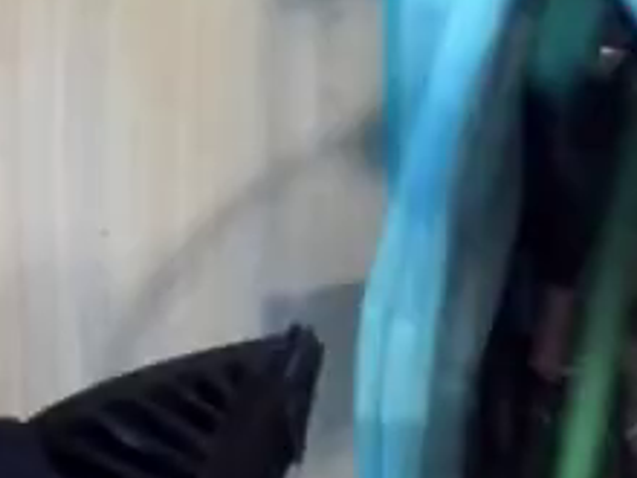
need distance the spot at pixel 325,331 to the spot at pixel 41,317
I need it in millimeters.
about 83 millimetres

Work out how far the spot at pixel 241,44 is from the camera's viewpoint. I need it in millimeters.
about 307 millimetres

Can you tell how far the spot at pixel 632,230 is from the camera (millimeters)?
about 247 millimetres

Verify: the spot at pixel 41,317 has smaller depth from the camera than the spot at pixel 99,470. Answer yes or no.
no

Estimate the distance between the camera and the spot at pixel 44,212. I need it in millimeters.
about 328 millimetres

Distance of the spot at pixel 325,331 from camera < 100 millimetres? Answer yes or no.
no

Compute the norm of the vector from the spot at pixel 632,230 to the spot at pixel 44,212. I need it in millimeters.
about 171 millimetres

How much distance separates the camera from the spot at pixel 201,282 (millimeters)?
about 320 millimetres

